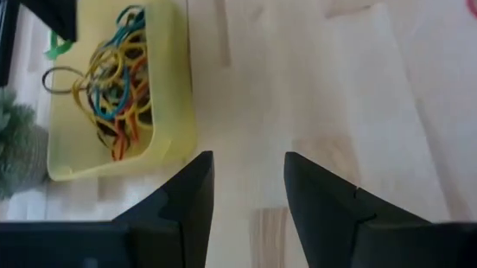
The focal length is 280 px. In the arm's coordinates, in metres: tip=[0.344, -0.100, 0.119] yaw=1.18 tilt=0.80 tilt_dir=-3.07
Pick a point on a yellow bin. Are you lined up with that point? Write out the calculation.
Yellow bin: pixel (79, 159)
Going straight down, the gripper lands at: (303, 188)
Gap right in the image: about -0.203 m
Gap up in the image: about 0.031 m
Image right, in the arm's axes = (cos(yaw), sin(yaw)) = (cos(1.18), sin(1.18)) = (0.381, 0.925)
Image up, in the arm's axes = (-sin(yaw), cos(yaw)) = (-0.925, 0.381)
Move = gap right * image right + gap up * image up = -0.203 * (0.381, 0.925) + 0.031 * (-0.925, 0.381) = (-0.106, -0.176) m
New position = tip + move = (0.344, -0.100) + (-0.106, -0.176) = (0.238, -0.276) m
Length of the move = sqrt((-0.106)^2 + (-0.176)^2) = 0.205 m
Lined up (within 0.02 m)? 0.205 >= 0.02, so no
